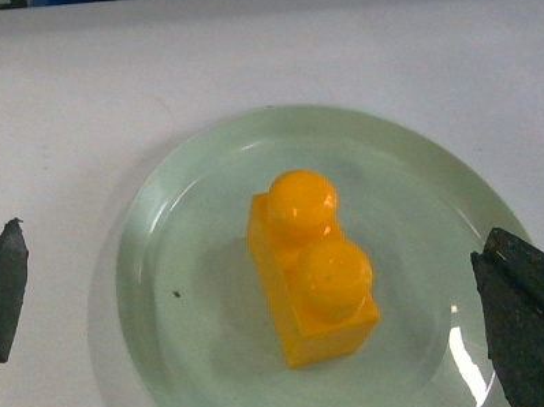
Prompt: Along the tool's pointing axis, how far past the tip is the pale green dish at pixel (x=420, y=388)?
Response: 6.0 cm

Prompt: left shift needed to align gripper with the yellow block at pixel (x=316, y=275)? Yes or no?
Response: no

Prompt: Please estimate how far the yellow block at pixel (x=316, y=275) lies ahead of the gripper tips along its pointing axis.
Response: 6.4 cm

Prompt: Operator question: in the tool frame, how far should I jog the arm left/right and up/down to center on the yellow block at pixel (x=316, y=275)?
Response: right 3.2 cm / down 6.9 cm

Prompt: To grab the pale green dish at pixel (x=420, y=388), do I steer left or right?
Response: right

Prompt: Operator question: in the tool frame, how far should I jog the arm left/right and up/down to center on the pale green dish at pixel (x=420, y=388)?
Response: right 7.9 cm / down 12.7 cm

